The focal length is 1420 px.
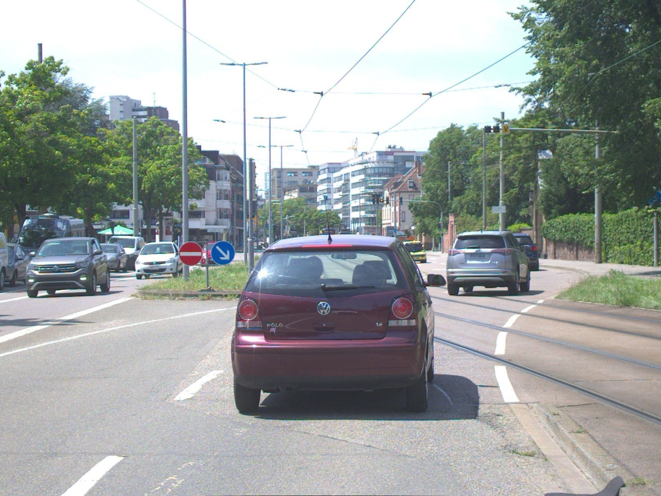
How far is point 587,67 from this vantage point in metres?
47.7

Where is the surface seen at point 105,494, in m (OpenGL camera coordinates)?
(-1.32, -1.43, -8.27)

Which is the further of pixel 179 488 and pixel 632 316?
pixel 632 316

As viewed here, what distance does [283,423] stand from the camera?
11.3 metres

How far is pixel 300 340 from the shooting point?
10.9m

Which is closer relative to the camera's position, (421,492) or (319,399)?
(421,492)

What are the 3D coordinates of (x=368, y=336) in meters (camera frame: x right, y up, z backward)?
(0.29, -0.67, -10.88)

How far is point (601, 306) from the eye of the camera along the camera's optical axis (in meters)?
28.9

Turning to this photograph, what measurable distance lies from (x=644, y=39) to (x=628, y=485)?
138 ft

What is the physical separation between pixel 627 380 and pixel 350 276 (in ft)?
14.2

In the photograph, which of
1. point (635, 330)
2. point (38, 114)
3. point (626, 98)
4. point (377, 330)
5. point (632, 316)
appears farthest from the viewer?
point (38, 114)

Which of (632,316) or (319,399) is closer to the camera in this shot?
(319,399)

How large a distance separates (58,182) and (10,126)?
35.7 ft

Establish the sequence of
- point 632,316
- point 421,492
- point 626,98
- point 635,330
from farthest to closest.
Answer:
1. point 626,98
2. point 632,316
3. point 635,330
4. point 421,492

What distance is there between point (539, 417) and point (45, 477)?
174 inches

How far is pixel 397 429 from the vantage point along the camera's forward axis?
11.0 metres

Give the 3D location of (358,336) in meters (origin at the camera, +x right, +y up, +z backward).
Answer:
(0.21, -0.67, -10.86)

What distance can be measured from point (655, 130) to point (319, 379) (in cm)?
4210

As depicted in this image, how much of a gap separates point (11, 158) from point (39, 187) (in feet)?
29.5

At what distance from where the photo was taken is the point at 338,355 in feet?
35.6

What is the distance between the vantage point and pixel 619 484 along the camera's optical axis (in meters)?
8.23

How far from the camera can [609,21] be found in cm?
4760

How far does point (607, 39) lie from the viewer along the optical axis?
47627 millimetres
